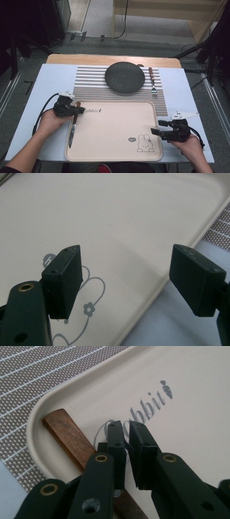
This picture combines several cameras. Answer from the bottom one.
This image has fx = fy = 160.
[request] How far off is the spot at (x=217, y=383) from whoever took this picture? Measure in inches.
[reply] 7.1 inches
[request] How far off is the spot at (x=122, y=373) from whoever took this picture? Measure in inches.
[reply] 5.4 inches
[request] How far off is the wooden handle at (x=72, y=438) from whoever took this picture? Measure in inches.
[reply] 3.7 inches
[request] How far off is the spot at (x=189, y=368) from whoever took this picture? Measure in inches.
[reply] 6.8 inches
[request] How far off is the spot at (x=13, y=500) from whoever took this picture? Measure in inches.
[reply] 3.3 inches
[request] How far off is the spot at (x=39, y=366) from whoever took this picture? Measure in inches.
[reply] 4.6 inches
